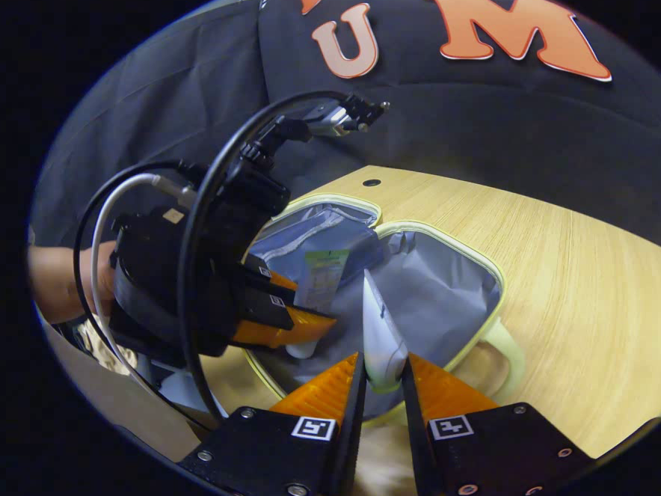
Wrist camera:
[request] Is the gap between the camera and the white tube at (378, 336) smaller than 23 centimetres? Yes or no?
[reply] yes
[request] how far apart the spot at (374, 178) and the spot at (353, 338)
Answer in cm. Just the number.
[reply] 52.3
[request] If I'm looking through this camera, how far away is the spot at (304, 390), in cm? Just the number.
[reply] 9.4
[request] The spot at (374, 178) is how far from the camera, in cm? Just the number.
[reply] 64.3
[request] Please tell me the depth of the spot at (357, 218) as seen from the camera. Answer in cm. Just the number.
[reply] 39.6
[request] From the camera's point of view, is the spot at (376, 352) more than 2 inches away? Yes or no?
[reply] yes
